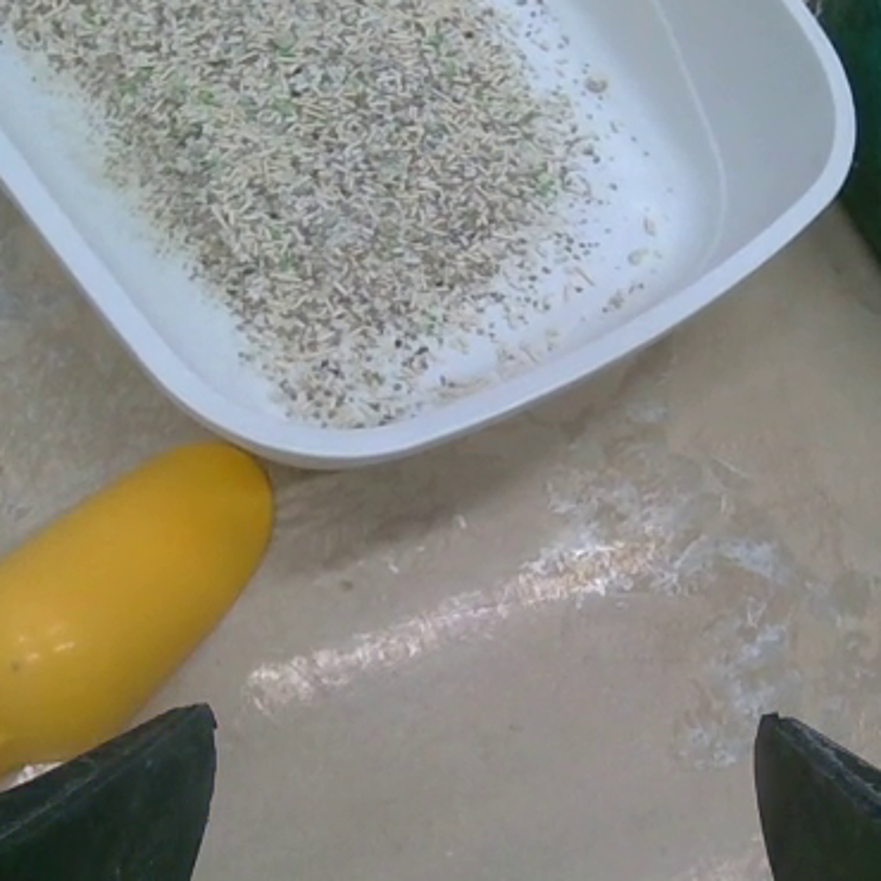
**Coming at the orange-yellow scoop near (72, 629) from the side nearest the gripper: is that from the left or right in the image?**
Right

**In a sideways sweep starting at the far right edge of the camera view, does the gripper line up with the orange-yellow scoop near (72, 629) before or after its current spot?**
After

